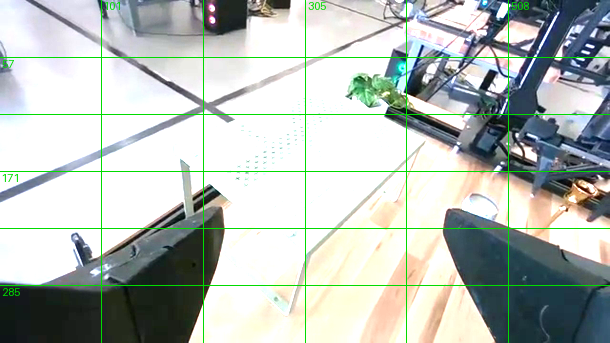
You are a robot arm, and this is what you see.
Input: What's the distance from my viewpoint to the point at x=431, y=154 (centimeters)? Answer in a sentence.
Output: Its depth is about 76.0 centimeters.
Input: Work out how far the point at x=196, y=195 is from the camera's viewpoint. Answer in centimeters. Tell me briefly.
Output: Close to 53.1 centimeters.
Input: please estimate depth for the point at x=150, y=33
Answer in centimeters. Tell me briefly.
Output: About 308.0 centimeters from the camera.
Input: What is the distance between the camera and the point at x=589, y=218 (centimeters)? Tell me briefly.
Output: Looks like 66.8 centimeters.
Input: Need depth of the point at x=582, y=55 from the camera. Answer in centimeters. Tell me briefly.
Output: 161.4 centimeters, roughly.
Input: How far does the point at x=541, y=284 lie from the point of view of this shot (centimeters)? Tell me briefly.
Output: Estimated at 6.8 centimeters.
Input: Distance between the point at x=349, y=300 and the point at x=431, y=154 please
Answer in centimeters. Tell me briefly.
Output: ~46.0 centimeters
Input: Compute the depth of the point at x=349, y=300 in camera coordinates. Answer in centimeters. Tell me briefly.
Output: Looks like 44.7 centimeters.
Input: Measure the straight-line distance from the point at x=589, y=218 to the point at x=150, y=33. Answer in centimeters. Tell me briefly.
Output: Best guess: 359.6 centimeters.
